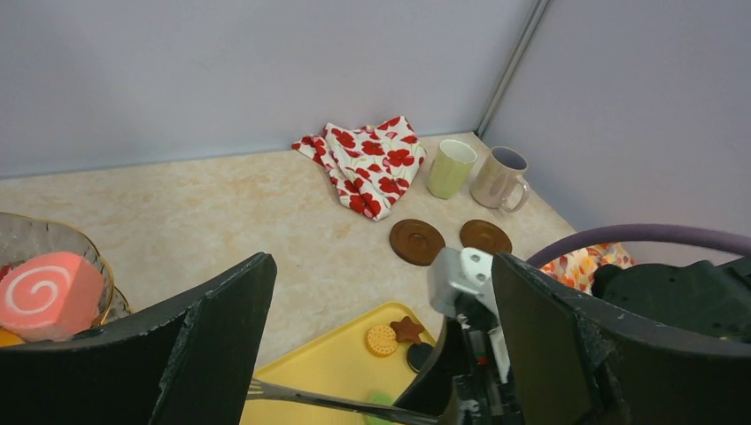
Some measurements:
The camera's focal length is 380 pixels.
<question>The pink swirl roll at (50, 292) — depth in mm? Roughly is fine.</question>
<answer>249</answer>
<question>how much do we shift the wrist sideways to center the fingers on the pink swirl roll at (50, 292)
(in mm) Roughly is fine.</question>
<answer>219 left</answer>
